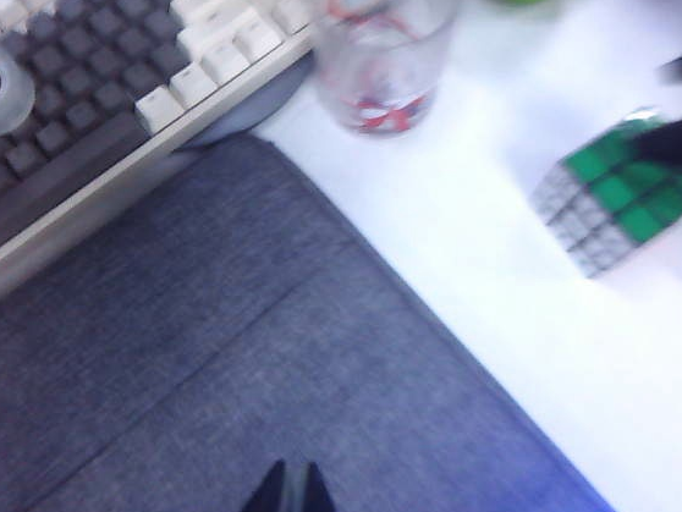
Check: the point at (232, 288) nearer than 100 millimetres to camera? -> No.
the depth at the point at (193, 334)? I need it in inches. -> That's 11 inches.
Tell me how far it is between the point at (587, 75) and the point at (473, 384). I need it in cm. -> The distance is about 21 centimetres.
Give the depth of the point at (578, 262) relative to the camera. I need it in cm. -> Somewhere near 32 centimetres.
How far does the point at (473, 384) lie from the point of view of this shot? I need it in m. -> Close to 0.28 metres.
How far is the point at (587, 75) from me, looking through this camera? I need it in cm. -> It's roughly 35 centimetres from the lens.
